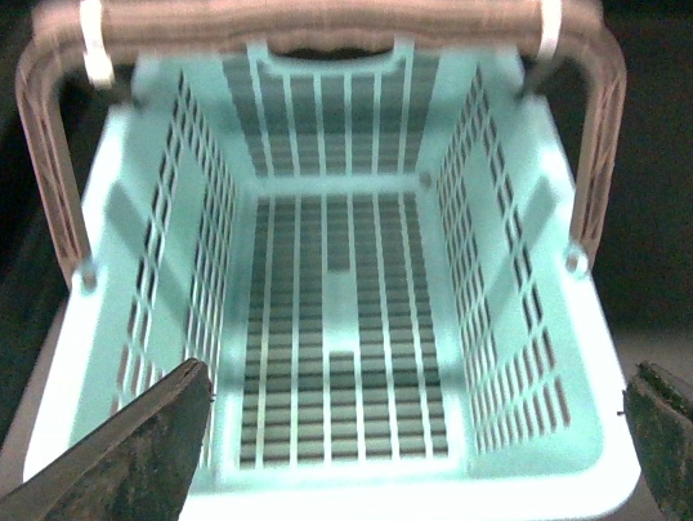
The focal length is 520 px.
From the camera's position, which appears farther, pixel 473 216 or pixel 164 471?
pixel 473 216

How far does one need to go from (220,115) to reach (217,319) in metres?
0.183

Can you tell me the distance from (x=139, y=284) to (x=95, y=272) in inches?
1.69

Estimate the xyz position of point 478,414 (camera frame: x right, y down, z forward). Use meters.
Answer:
(0.104, 0.121, 0.398)

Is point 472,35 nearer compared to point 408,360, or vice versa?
point 472,35

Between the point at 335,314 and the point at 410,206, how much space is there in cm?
14.6

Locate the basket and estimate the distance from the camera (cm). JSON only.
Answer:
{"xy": [341, 286], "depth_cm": 48.4}

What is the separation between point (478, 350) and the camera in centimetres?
40.4

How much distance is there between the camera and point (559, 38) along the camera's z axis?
0.729 feet

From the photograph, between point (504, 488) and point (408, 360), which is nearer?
point (504, 488)

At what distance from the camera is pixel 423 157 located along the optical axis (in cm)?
52.8

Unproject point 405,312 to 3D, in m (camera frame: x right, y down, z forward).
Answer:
(0.054, 0.048, 0.469)

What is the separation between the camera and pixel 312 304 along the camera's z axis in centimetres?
47.5

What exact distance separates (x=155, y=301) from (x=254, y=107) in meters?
0.212

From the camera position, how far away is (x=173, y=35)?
223 mm

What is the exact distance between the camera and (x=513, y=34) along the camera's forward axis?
221mm

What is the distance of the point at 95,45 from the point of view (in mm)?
223

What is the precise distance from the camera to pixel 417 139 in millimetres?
512
